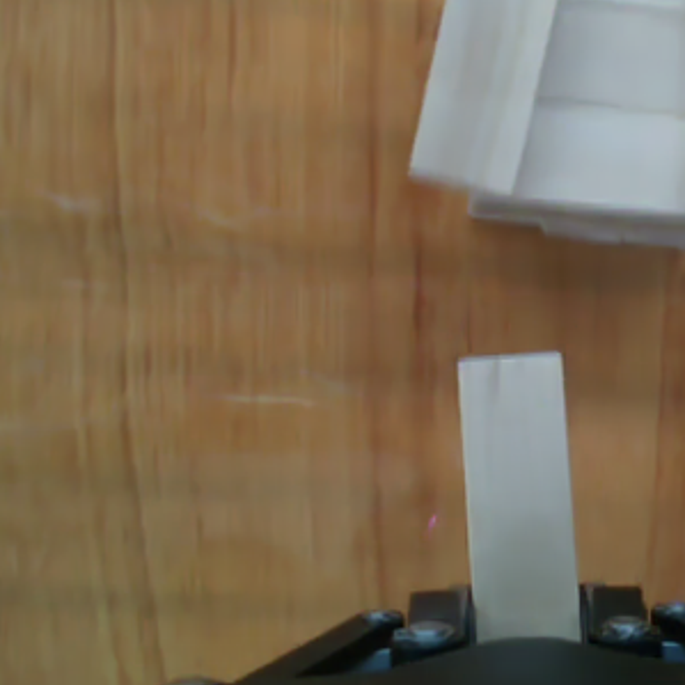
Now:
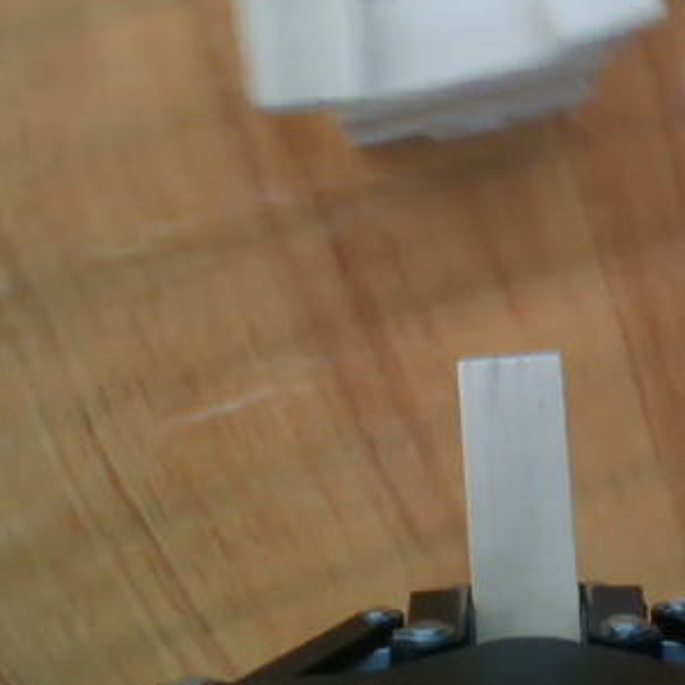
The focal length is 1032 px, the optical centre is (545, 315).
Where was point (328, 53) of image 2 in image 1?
[489, 142]
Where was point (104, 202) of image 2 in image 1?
[219, 176]
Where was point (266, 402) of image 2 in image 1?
[294, 416]
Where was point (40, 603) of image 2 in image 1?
[8, 526]
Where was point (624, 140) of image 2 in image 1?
out of view
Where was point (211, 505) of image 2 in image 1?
[205, 494]
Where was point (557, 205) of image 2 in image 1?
[638, 334]
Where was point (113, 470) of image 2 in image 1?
[127, 427]
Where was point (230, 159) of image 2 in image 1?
[350, 179]
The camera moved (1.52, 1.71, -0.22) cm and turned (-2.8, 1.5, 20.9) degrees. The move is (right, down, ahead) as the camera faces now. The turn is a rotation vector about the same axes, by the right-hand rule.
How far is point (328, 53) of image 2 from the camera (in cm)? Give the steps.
In image 1: (489, 142)
Lens distortion: small
Without the rotation = (489, 142) rotated by (2.8, -1.5, -20.9) degrees = (394, 127)
Disparity in y = 127 - 53 = 74 px
Pixels from centre = 127 - 315 = -188 px
Depth = (focal length * move down - pixels from centre * move ahead) / disparity = (1032 * 1.71 - (-188) * (-0.22)) / 74 = (1764.72 - 41.36) / 74 = 1723.36 / 74 = 23.3 cm
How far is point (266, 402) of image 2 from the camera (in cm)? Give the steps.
In image 1: (294, 416)
Lens distortion: small
Without the rotation = (294, 416) rotated by (2.8, -1.5, -20.9) degrees = (311, 455)
Disparity in y = 455 - 402 = 53 px
Pixels from centre = 455 - 315 = 140 px
Depth = (focal length * move down - pixels from centre * move ahead) / disparity = (1032 * 1.71 - 140 * (-0.22)) / 53 = (1764.72 - (-30.8)) / 53 = 1795.52 / 53 = 33.9 cm
